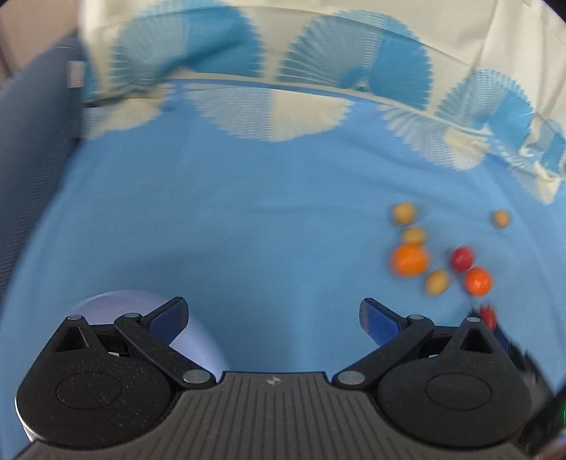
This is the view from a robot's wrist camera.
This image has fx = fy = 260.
Please compute the straight-line distance between the blue cloth at pixel (248, 212) and the red tomato at pixel (462, 258). Answer in millimetres. Leave out the unit. 255
From this vantage point, how far off is the point at (498, 264) in millimetres? Leave out the unit. 268
Estimate the camera's range to the point at (266, 281). Answer in millimetres. Leave out the unit. 253
I'm trying to tell which is farther from the camera, the blue cloth at pixel (248, 212) or the point at (118, 312). blue cloth at pixel (248, 212)
Quick one: the point at (401, 181) or the point at (147, 228), which is farther out from the camera? point at (401, 181)
